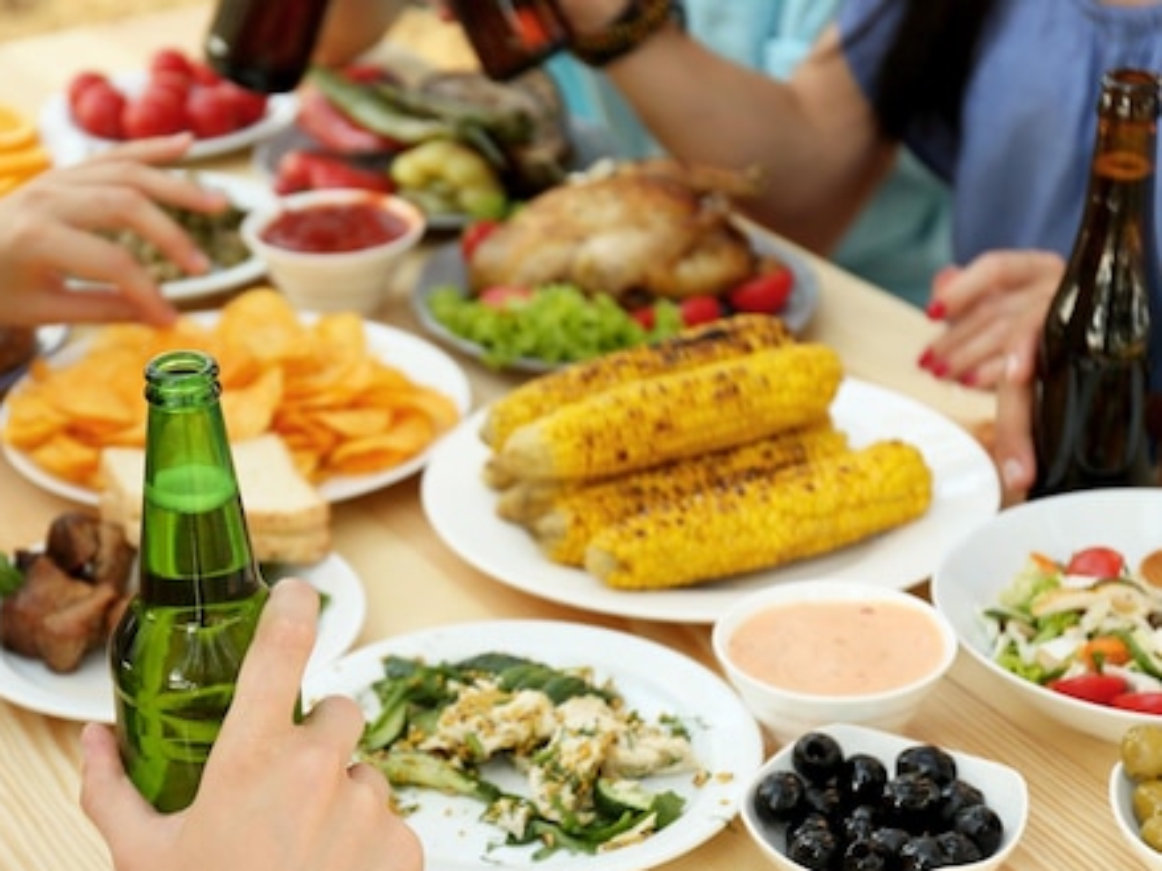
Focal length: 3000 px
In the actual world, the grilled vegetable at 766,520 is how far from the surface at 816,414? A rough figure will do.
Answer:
8 centimetres
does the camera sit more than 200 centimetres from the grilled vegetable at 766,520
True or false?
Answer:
false
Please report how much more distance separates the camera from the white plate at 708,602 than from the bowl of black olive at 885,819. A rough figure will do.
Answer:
18 centimetres
